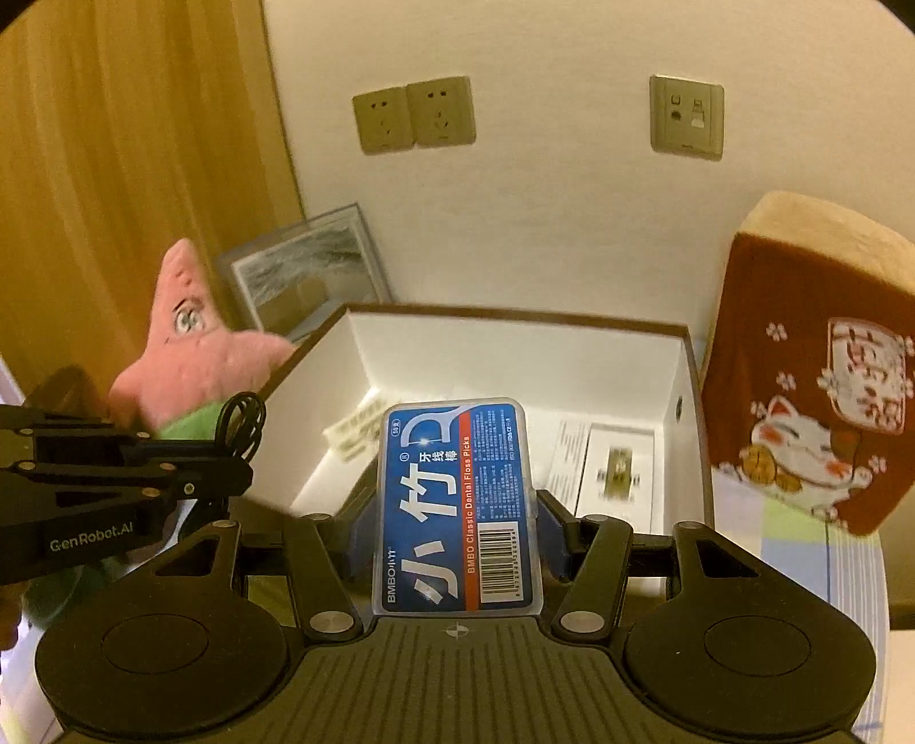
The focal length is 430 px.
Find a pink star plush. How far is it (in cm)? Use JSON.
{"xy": [195, 363], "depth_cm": 37.3}
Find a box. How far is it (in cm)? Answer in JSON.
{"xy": [599, 386], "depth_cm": 39.3}
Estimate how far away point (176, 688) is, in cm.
3.6
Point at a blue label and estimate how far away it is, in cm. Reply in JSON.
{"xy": [456, 551], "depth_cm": 11.5}
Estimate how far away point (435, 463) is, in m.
0.131
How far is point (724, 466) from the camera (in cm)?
33.4
